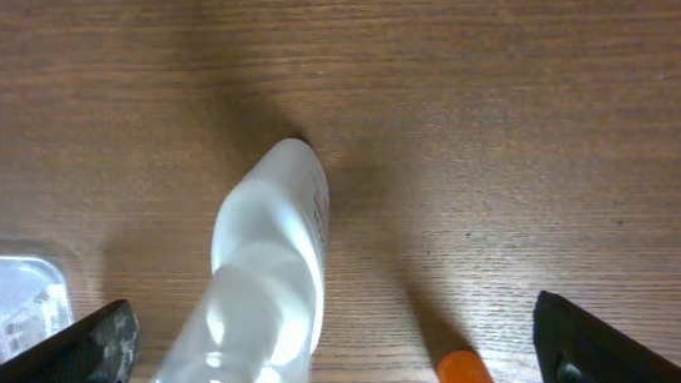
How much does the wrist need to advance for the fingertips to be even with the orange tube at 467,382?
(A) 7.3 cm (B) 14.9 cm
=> A
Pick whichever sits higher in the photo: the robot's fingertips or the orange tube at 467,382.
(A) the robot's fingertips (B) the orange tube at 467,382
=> A
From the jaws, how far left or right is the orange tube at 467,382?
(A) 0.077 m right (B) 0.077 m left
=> A
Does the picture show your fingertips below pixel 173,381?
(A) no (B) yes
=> A
